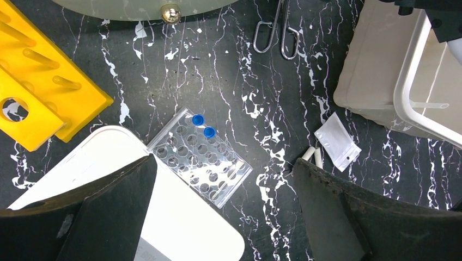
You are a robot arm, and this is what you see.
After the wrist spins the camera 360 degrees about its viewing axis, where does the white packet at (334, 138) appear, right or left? Right.
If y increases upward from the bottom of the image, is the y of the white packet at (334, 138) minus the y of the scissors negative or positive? Negative.
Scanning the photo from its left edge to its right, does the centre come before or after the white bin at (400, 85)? Before.
